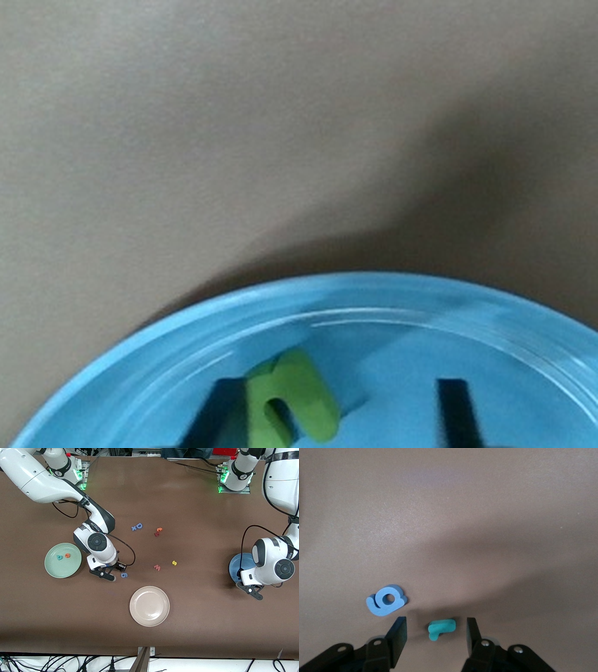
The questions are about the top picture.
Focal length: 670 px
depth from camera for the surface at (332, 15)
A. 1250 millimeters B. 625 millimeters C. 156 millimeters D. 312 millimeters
C
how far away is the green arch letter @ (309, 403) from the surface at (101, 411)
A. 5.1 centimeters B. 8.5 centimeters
A
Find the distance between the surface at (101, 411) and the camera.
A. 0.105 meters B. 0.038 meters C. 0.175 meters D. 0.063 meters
C
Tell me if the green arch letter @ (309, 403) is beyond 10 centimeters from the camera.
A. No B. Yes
B
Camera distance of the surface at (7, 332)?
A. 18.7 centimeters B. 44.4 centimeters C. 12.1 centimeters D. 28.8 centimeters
A
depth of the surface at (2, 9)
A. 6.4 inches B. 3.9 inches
A
